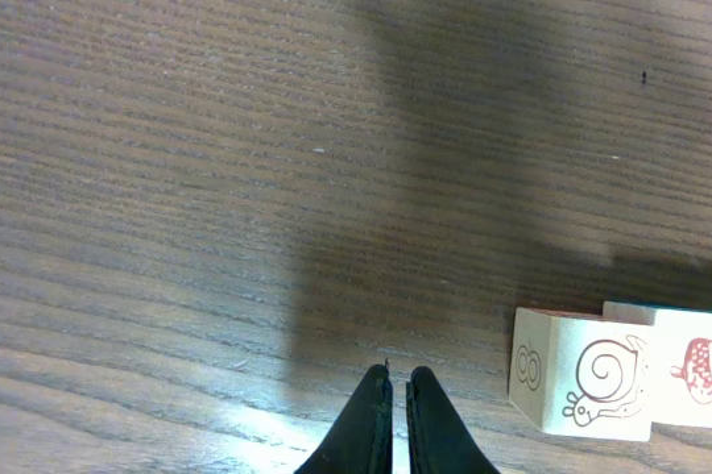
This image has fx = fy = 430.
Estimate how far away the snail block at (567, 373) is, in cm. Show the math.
Real size ≈ 3.8 cm
Edge pixels: (510, 368), (648, 381)
Apparent size = √((648 − 510)² + (381 − 368)²) = 139 px
Distance = focal length × real size ÷ apparent size = 430 × 3.8 ÷ 139 = 11.8 cm
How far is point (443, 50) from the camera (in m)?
0.145
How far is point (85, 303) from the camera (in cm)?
12.8
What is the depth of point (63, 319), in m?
0.127
